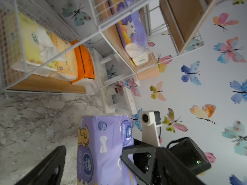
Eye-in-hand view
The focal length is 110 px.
if the hand moves 0.02 m straight ahead, does it still fall short of the wrapper near (100, 143)
yes
Check whether the end effector's approach axis comes within 0.028 m of the wrapper near (100, 143).
no
